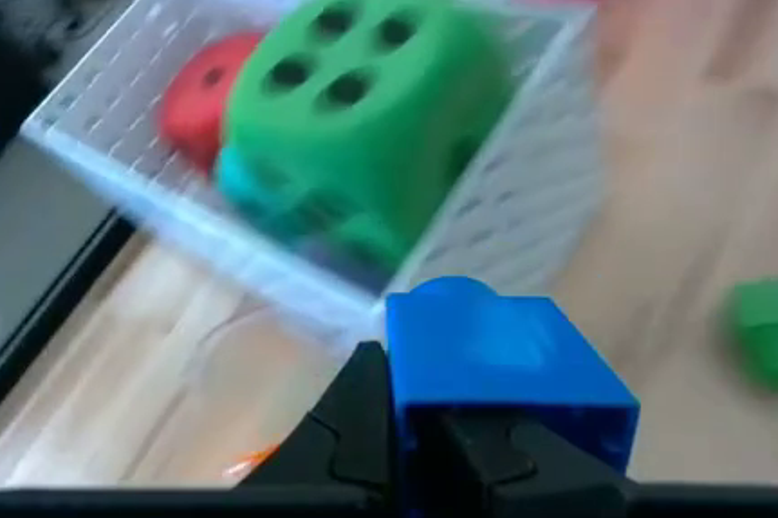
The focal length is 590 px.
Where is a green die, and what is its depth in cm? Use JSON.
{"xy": [376, 87], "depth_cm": 17.7}
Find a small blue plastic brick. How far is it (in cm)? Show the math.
Location: (491, 349)
Opposite edges: (390, 353), (624, 386)
Apparent size = sqrt((624 - 390)**2 + (386 - 353)**2) = 236 px
True size ~ 3.3 cm
Depth = focal length * true size / apparent size = 590 * 3.3 / 236 = 8.2 cm
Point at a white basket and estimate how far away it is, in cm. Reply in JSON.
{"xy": [504, 231], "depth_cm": 23.3}
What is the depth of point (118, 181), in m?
0.29
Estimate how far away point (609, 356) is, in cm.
27.2
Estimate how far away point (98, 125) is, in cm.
38.1
